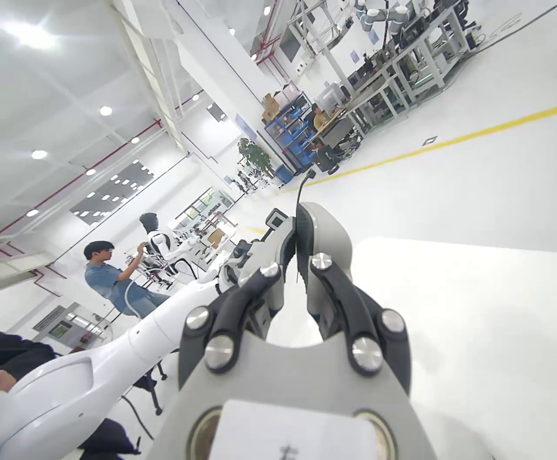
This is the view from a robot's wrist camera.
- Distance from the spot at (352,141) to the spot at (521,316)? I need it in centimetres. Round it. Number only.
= 392
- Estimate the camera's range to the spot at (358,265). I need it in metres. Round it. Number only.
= 0.57
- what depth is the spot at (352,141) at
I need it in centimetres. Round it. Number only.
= 377
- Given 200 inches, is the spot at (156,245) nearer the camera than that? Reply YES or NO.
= YES
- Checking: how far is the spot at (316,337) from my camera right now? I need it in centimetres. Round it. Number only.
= 48
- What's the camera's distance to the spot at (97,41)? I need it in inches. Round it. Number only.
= 140
